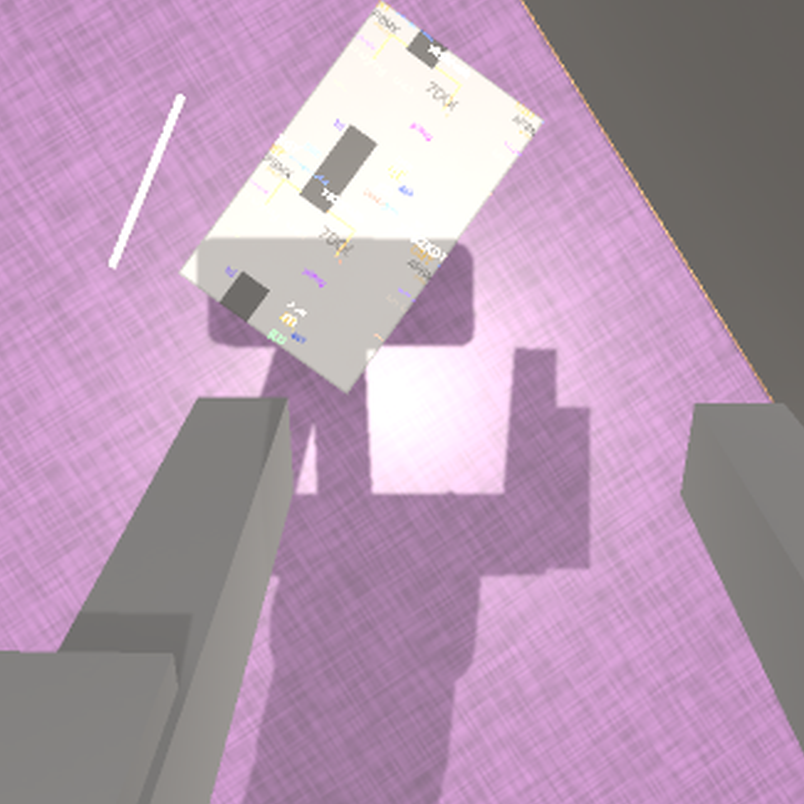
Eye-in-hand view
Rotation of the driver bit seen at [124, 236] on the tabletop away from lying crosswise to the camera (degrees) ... 69
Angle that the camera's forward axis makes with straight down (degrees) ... 4
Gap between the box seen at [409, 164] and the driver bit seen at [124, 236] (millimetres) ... 31
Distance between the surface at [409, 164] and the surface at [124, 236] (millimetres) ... 117
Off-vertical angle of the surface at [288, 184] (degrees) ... 90
